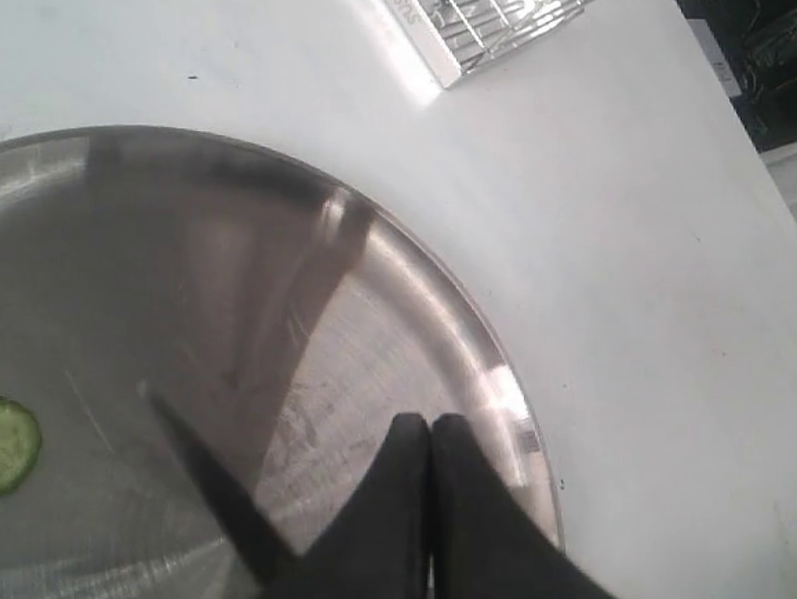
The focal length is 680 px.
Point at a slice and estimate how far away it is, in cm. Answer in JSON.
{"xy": [3, 447], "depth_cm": 17.6}
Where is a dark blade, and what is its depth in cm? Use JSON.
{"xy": [210, 486], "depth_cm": 20.6}
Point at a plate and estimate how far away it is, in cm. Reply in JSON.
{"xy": [397, 300], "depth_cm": 27.1}
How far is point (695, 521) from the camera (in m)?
0.362
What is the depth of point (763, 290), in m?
0.534
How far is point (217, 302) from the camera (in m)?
0.229
